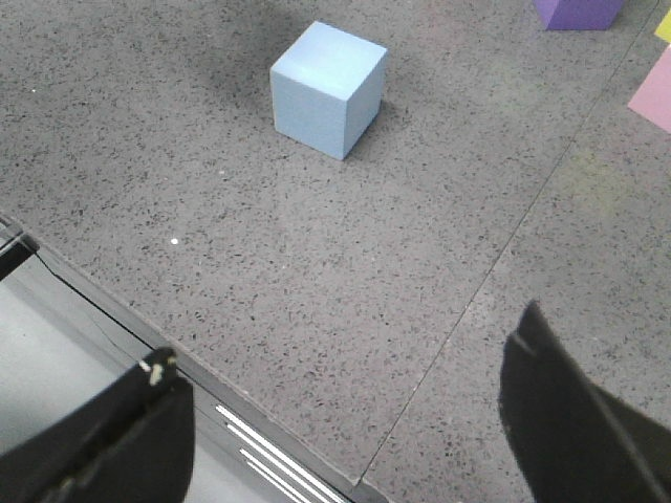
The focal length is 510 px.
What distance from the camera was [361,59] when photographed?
35.2 cm

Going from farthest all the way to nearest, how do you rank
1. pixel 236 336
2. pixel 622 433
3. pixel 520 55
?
pixel 520 55 → pixel 236 336 → pixel 622 433

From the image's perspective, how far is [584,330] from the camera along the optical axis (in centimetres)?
31.9

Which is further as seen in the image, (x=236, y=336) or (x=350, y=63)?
(x=350, y=63)

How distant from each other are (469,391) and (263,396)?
11.6 centimetres

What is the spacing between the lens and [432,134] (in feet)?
1.312

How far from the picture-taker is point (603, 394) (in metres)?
0.088

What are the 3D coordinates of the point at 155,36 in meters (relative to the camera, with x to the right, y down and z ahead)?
(-0.150, -0.173, 0.443)

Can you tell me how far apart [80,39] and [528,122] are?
0.375m

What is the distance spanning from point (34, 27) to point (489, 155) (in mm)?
391

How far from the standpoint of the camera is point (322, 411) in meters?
0.285

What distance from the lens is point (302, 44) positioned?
1.172ft

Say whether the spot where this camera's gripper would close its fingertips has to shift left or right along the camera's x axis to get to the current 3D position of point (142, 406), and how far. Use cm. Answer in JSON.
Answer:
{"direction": "left", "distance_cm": 3.6}

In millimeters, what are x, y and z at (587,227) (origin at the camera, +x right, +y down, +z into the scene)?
(177, -8, 360)

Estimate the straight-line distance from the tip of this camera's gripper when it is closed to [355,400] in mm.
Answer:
182

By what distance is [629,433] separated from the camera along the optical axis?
0.248 ft

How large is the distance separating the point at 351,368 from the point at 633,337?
17.5 cm

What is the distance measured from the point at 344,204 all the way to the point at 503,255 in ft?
0.368

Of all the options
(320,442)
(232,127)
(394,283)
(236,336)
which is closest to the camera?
(320,442)

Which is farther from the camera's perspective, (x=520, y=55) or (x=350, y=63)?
(x=520, y=55)

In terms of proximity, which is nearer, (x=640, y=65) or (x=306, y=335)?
(x=306, y=335)

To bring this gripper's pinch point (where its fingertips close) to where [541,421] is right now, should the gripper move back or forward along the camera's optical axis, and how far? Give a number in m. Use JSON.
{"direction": "back", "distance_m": 0.021}

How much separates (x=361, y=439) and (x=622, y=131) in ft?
1.042

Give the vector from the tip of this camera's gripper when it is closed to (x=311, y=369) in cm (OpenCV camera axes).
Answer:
(-1.5, 4.3, 18.0)

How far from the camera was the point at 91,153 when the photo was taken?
1.221 feet

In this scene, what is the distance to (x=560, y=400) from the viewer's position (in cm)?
8.8

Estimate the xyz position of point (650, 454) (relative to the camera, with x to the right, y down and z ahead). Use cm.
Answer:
(4.3, 2.9, 7.0)
